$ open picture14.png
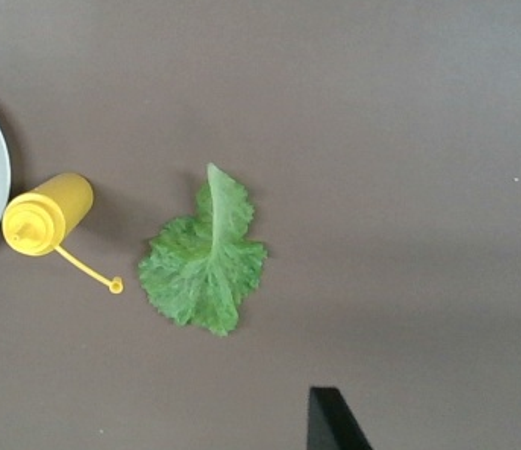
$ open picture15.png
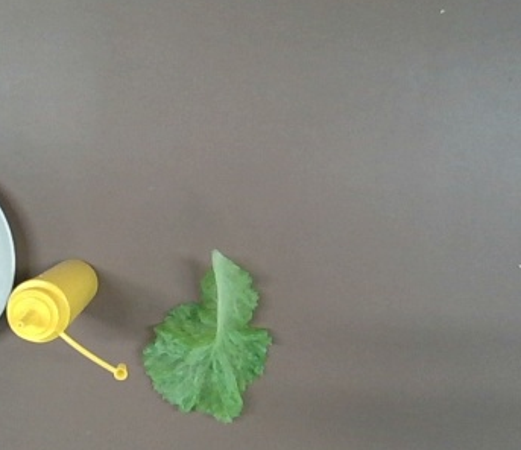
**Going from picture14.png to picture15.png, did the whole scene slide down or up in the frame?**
down

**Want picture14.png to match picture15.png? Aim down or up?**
up

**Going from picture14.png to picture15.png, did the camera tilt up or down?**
up

